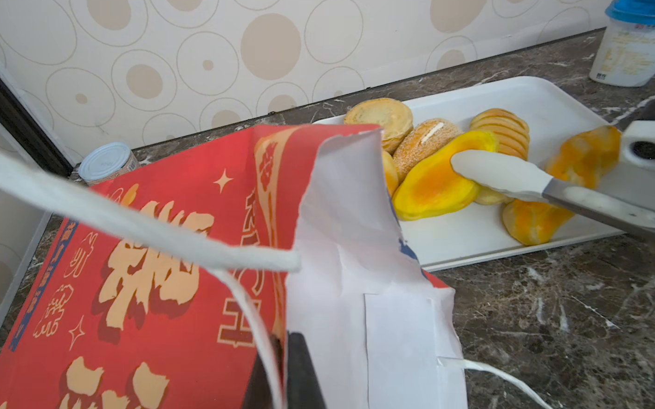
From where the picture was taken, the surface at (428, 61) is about 24 in away.
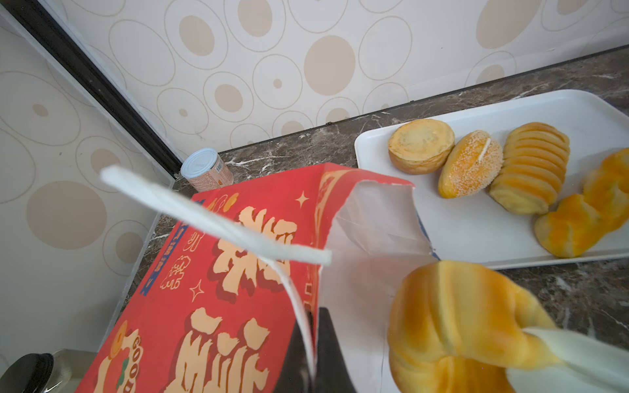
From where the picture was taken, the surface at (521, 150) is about 11 in away.
